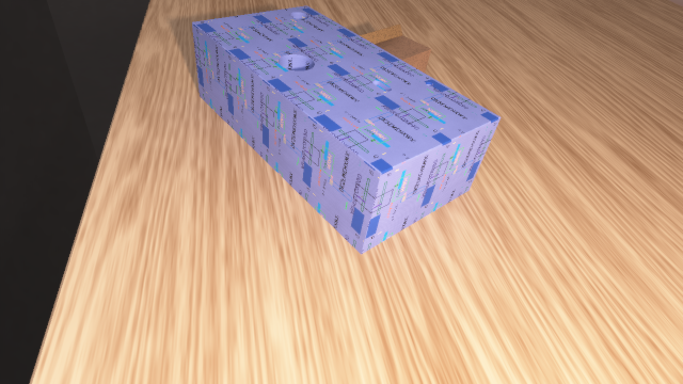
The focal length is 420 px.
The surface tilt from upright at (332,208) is 0°.
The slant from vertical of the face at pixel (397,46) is 90°.
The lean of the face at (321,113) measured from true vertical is 90°.
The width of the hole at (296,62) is 3 cm.
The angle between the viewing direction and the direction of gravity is 49°.
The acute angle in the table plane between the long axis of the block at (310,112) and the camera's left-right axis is 50°.
